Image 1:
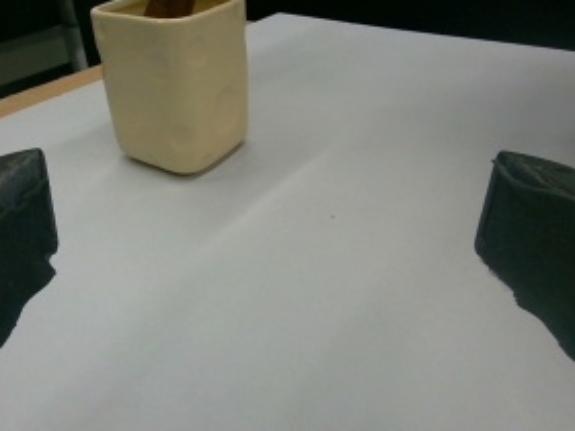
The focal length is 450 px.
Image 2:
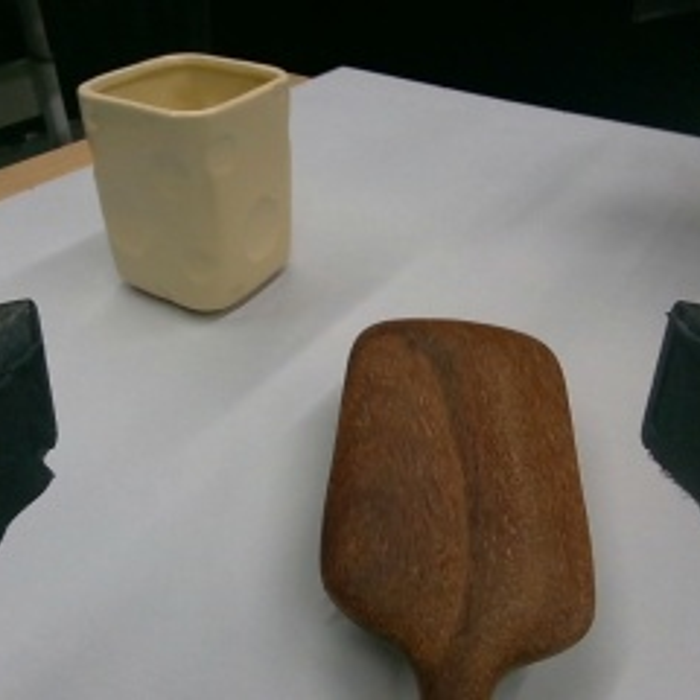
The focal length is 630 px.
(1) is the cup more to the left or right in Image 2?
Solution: left
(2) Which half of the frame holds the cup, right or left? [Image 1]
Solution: left
